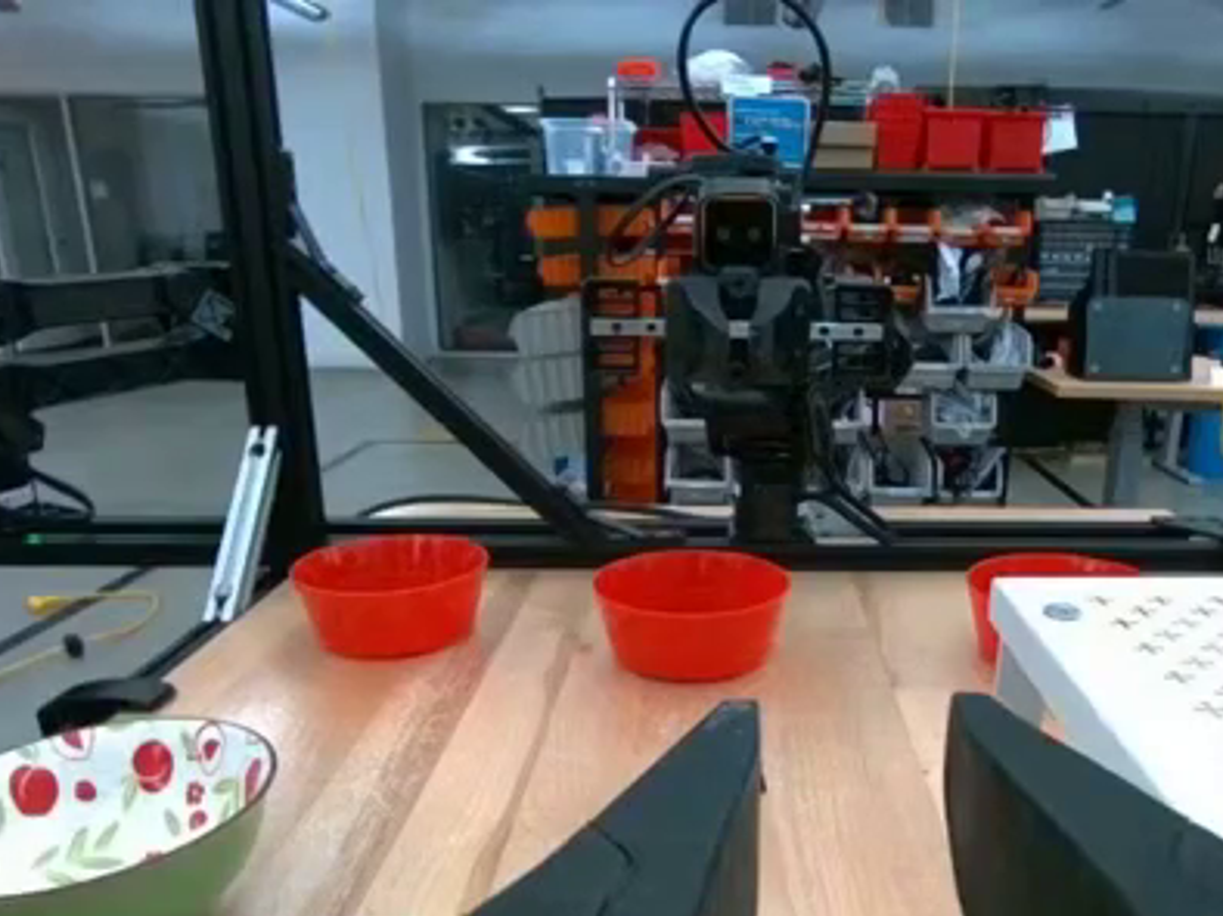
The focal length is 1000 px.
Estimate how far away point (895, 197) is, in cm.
257.1
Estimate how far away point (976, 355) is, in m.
2.58
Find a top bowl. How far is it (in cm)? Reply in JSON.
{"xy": [82, 836], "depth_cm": 39.5}
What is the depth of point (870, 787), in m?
0.49
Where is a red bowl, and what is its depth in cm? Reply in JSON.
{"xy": [703, 585], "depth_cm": 66.9}
